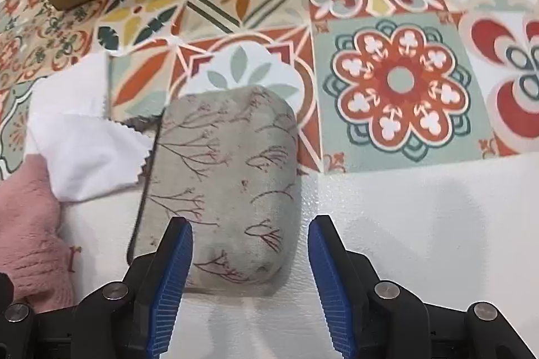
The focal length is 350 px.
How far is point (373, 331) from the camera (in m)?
0.067
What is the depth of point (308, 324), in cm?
13.1
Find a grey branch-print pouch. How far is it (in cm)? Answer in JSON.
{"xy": [228, 186], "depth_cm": 14.7}
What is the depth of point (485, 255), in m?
0.121
